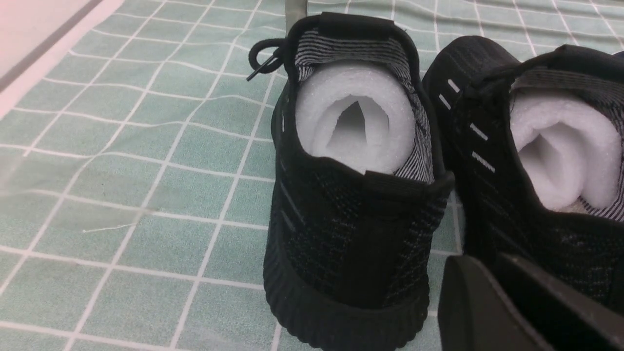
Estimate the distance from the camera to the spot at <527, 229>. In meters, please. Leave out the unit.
0.191
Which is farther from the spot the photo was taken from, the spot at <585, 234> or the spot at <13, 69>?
spot at <13, 69>
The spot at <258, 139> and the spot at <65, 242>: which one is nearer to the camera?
spot at <65, 242>
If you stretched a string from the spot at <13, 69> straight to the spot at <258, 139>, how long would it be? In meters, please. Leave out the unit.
0.234
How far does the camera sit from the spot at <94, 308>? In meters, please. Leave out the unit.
0.235
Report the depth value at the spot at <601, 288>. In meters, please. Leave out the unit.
0.178
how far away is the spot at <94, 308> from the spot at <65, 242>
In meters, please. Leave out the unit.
0.053
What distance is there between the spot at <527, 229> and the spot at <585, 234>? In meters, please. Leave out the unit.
0.023
